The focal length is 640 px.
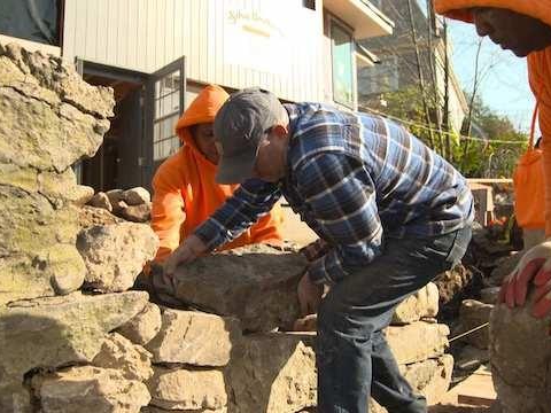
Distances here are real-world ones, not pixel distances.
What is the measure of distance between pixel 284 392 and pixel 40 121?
59.7 inches

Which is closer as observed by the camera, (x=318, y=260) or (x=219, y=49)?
(x=318, y=260)

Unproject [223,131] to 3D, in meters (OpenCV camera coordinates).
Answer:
(-0.19, -0.28, 2.38)

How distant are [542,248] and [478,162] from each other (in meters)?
14.0

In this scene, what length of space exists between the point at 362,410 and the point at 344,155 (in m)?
0.98

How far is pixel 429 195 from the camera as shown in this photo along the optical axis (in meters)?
2.66

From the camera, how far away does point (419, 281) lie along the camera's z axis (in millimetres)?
2679

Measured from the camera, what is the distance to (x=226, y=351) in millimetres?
2573

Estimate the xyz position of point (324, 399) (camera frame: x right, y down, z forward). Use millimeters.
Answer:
(189, 748, 2476)

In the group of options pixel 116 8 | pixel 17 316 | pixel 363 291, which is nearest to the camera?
pixel 17 316

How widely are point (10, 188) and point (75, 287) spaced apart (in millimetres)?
380

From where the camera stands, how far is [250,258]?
9.81 feet

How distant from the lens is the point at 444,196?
271 cm

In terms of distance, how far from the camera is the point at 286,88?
40.8ft

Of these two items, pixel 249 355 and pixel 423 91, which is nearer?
pixel 249 355

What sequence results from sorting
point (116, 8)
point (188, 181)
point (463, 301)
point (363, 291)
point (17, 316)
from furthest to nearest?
point (116, 8)
point (463, 301)
point (188, 181)
point (363, 291)
point (17, 316)

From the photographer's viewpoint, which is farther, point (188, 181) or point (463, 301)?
point (463, 301)

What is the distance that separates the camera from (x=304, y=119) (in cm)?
249

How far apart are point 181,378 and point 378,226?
3.01 feet

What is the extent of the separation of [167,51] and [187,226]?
7154 millimetres

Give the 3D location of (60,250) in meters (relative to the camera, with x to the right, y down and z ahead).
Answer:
(-0.71, 0.15, 2.15)

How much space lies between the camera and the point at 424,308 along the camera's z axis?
3774 mm

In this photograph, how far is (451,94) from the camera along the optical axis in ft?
67.3
